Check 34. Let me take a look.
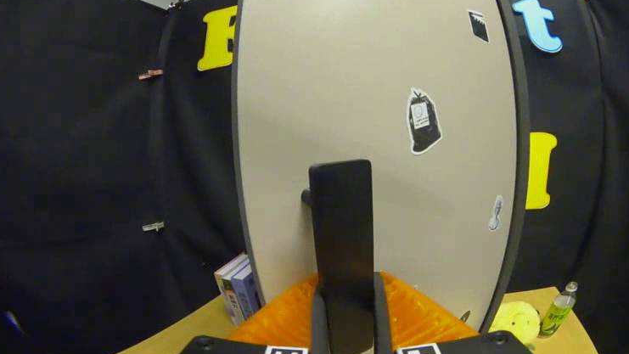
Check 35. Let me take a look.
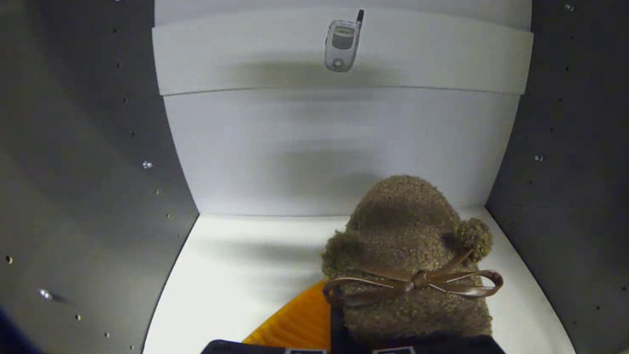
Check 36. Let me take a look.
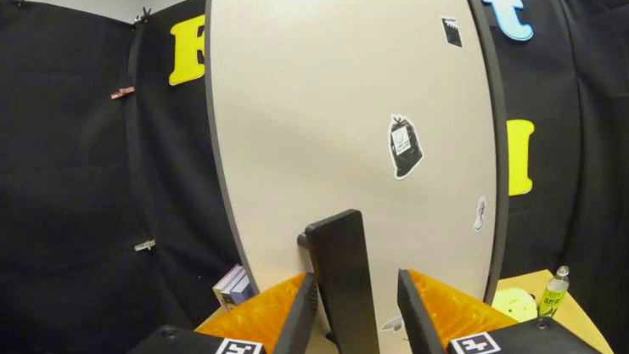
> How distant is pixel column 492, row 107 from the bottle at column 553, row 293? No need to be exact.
The bottle at column 553, row 293 and pixel column 492, row 107 are 57 cm apart.
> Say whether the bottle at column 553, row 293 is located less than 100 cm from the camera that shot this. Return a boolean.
True
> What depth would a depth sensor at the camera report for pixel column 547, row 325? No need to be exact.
Looking through the camera, pixel column 547, row 325 is about 5 cm away.
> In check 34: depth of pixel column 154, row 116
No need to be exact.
The depth at pixel column 154, row 116 is 95 cm.
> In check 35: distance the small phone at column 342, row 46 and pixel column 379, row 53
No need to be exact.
The estimated distance from pixel column 379, row 53 to the small phone at column 342, row 46 is 3 cm.
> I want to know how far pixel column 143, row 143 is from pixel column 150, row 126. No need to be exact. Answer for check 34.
The Euclidean distance from pixel column 143, row 143 to pixel column 150, row 126 measures 8 cm.
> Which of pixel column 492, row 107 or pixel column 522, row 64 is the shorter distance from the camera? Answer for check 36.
Measured from the camera, the closer of pixel column 492, row 107 and pixel column 522, row 64 is pixel column 492, row 107.
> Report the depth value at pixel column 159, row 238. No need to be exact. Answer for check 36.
From where the picture was taken, pixel column 159, row 238 is about 95 cm away.
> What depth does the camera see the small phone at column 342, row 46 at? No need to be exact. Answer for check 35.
The camera is separated from the small phone at column 342, row 46 by 19 cm.
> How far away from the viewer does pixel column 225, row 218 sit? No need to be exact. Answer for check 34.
The distance from the camera to pixel column 225, row 218 is 97 cm.
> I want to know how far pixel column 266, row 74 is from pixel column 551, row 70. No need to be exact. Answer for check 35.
The straight-line distance between pixel column 266, row 74 and pixel column 551, row 70 is 24 cm.
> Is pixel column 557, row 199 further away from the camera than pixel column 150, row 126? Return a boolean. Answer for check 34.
False
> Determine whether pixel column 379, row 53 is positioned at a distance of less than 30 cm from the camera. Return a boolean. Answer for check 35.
True
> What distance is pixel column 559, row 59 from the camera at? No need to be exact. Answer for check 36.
The distance from the camera to pixel column 559, row 59 is 63 cm.
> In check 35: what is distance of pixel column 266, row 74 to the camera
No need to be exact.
The distance between the lens and pixel column 266, row 74 is 20 cm.
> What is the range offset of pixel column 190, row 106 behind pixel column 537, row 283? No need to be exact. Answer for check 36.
The extra depth of pixel column 190, row 106 over pixel column 537, row 283 is 27 cm.
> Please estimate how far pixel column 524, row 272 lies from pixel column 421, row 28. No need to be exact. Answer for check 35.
The actual distance between pixel column 524, row 272 and pixel column 421, row 28 is close to 26 cm.
